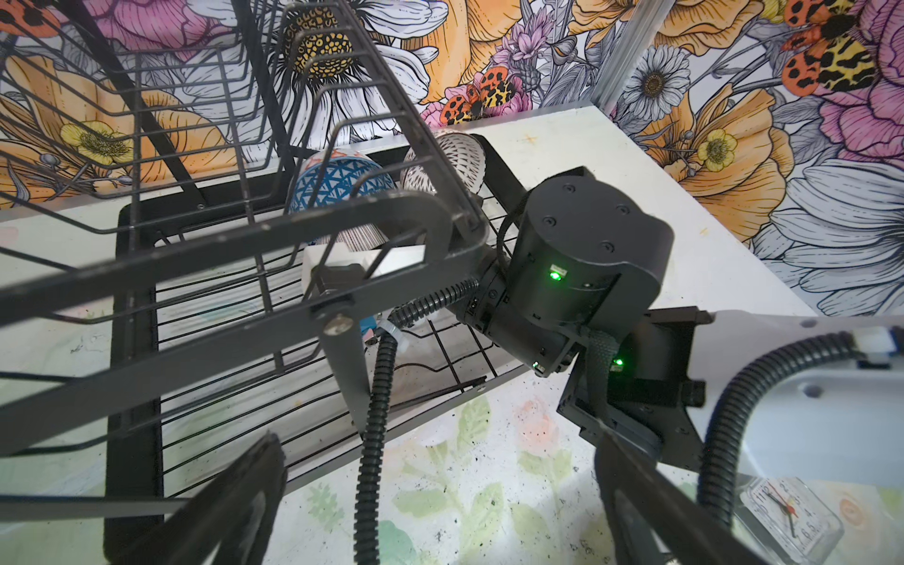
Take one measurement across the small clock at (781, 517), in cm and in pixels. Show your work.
True size ≈ 6.5 cm
Edge pixels: (759, 540), (810, 489)
Size in the image = √((810 − 759)² + (540 − 489)²) = 72 px
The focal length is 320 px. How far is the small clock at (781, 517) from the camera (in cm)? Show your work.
Distance = focal length × true size / size in the image = 320 × 6.5 / 72 = 28.9 cm
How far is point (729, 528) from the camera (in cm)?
9.6
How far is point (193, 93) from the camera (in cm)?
38.0
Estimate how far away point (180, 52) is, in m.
0.346
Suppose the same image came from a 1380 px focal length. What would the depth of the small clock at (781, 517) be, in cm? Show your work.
Distance = focal length × true size / size in the image = 1380 × 6.5 / 72 = 124.6 cm
